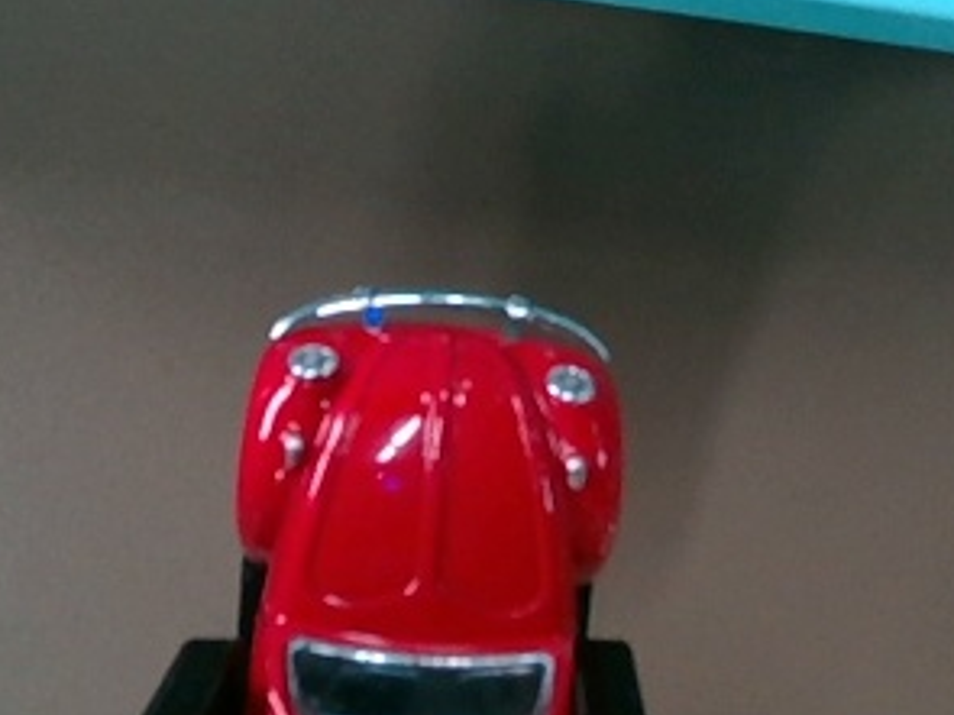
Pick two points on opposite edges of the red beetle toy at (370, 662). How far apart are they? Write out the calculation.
Real span ≈ 3.6 cm
Opposite edges: (251, 655), (570, 674)
Apparent span = sqrt((570 - 251)^2 + (674 - 655)^2) = 320 px
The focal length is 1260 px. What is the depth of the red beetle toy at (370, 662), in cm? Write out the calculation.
Depth = focal length * real span / apparent span = 1260 * 3.6 / 320 = 14.2 cm
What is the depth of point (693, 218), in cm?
27.2
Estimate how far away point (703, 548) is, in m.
0.285
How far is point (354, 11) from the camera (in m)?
0.256
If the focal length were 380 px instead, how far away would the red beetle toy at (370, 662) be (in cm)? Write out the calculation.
Depth = focal length * real span / apparent span = 380 * 3.6 / 320 = 4.3 cm
